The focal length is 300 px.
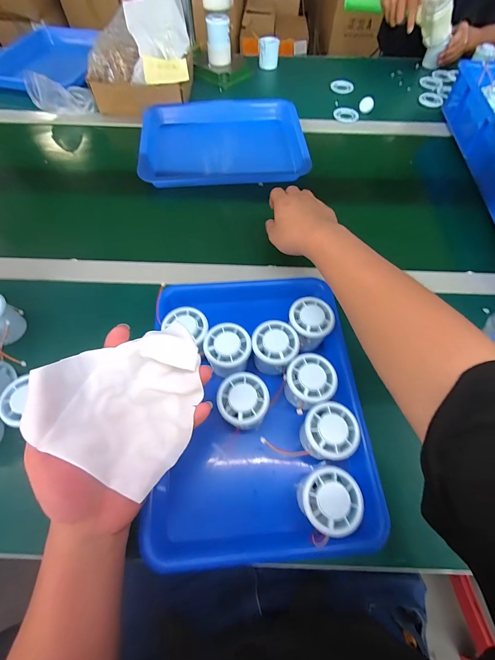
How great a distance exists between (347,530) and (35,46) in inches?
54.12

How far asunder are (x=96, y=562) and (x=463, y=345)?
1.123 ft

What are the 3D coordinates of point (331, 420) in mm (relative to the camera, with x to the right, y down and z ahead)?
(90, 97, 318)

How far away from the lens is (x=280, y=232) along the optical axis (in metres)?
0.408

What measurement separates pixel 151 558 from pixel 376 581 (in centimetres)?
30.7

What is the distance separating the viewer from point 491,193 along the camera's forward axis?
539mm

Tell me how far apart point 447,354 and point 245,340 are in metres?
0.206

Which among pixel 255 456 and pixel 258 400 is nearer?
pixel 258 400

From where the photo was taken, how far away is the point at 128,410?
0.884 ft

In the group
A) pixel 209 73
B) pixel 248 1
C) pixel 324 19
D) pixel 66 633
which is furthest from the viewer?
pixel 324 19

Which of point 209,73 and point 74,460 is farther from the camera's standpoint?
point 209,73

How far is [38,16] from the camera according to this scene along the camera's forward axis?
1708 mm

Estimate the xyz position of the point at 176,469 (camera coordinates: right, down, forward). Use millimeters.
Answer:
(-83, 163, 347)

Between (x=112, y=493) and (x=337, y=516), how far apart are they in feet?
0.672

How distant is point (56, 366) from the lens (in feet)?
0.796

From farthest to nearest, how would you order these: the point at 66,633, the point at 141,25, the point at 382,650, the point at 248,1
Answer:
the point at 248,1, the point at 141,25, the point at 382,650, the point at 66,633

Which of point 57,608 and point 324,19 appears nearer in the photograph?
point 57,608

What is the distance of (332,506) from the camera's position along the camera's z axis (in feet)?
0.927

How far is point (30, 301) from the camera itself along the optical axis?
430mm

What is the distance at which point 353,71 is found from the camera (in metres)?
0.792

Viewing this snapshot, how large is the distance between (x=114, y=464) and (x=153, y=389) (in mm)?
71

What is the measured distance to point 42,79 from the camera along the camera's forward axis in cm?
63.7

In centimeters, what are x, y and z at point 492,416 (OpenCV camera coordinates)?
(16.3, 5.7, 19.7)
